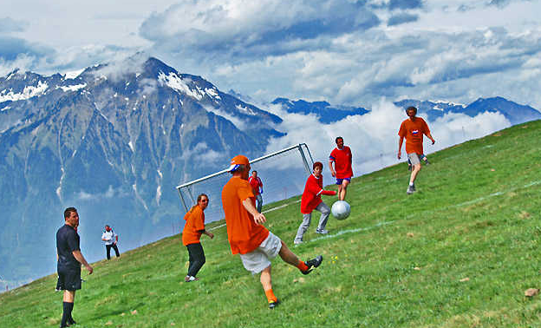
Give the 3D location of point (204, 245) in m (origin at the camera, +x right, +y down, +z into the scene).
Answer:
(-3.56, 4.35, 29.18)

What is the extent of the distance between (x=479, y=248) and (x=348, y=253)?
144 inches

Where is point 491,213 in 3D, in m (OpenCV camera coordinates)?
(5.94, 1.32, 14.81)

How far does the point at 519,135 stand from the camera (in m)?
44.9

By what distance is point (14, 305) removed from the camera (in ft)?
87.9

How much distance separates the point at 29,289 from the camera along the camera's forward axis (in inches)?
1506

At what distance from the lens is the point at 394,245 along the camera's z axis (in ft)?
45.2

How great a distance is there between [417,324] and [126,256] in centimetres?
3826

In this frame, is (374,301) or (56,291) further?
(56,291)

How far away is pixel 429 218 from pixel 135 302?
9322 millimetres

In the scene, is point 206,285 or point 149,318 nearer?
point 149,318

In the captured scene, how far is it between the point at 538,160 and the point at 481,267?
55.8ft

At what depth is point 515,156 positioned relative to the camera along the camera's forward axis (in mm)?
27887

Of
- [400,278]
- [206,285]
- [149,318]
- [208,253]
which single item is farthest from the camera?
[208,253]

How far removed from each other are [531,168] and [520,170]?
2.27ft

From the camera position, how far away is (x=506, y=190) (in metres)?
19.4

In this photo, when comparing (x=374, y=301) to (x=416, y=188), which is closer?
(x=374, y=301)

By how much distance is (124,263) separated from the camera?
35880 mm

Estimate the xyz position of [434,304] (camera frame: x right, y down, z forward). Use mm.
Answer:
(2456, 2095, 8215)

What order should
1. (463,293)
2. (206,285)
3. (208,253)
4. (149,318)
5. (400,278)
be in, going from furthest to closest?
(208,253)
(206,285)
(149,318)
(400,278)
(463,293)

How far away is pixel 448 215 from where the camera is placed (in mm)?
16500

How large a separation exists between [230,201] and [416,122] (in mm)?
13017

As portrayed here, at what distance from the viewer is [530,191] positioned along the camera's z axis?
16.7 m
